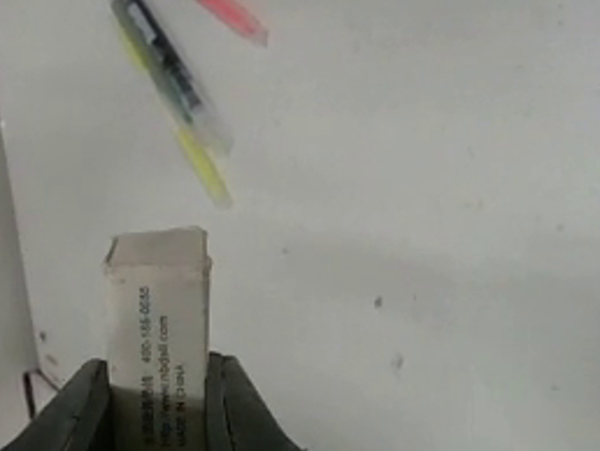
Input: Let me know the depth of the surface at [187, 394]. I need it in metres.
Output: 0.129 metres.
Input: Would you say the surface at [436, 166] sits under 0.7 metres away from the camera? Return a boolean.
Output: True
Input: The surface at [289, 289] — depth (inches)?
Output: 17.8 inches.
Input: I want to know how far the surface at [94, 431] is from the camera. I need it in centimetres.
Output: 10.6 centimetres.
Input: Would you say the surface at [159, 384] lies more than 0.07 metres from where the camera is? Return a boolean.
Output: True
